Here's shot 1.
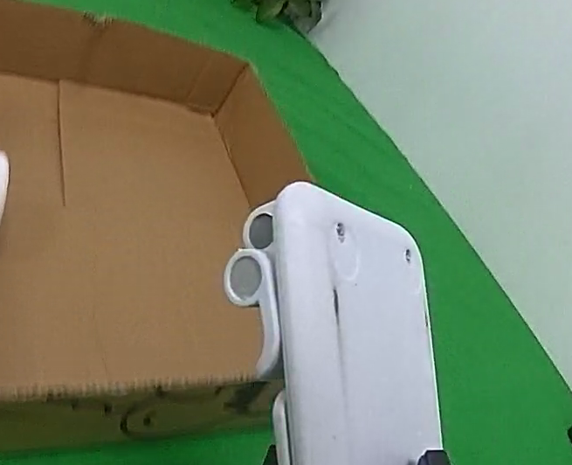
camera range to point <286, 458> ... 4 inches
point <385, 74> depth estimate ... 38 inches
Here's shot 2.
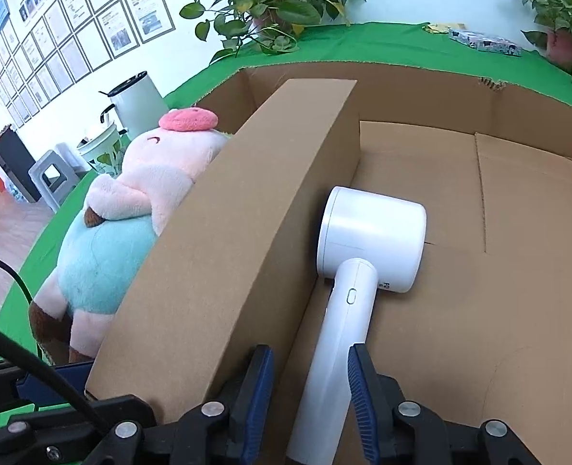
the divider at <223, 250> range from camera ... 5 inches
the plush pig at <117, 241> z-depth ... 5 inches
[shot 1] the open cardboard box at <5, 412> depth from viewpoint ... 7 inches
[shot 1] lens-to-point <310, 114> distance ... 31 inches
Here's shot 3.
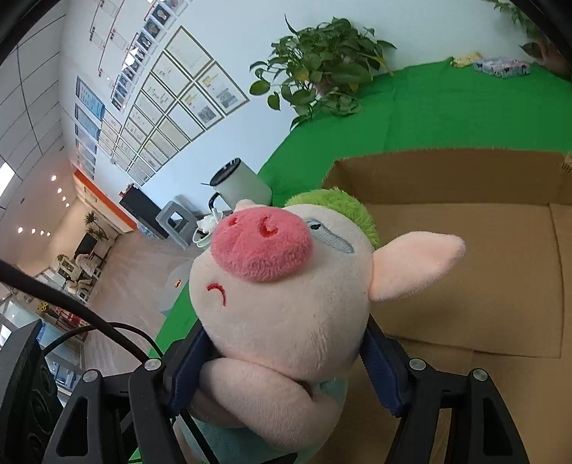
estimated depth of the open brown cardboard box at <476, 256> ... 7 inches
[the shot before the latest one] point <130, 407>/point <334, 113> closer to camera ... point <130, 407>
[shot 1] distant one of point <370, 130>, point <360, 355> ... point <370, 130>
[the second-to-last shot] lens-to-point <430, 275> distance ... 7 inches
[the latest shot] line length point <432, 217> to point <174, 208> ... 113 inches
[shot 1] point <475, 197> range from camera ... 31 inches
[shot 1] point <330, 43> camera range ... 43 inches
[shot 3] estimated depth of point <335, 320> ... 3 inches
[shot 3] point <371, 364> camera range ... 3 inches
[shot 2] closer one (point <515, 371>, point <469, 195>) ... point <515, 371>
